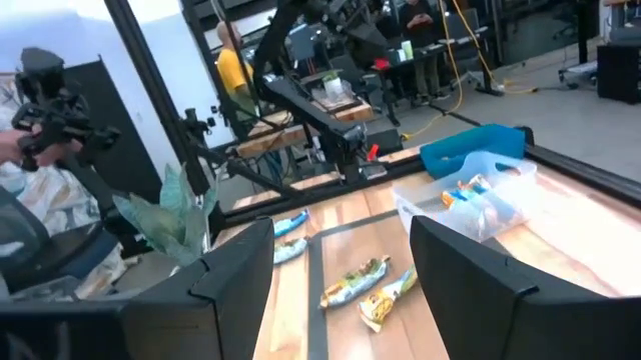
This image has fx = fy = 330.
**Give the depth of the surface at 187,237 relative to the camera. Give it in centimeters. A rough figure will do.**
Around 50 centimetres.

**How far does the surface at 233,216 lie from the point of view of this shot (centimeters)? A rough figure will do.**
It's roughly 87 centimetres from the lens.

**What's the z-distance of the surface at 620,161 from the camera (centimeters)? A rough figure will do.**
It's roughly 199 centimetres from the lens.

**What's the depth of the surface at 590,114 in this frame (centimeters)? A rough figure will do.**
274 centimetres, roughly.

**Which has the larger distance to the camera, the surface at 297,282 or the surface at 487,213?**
I'd go with the surface at 297,282.

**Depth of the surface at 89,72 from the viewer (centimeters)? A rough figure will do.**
Its depth is about 268 centimetres.

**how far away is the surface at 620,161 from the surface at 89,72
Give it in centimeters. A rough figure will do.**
About 390 centimetres.

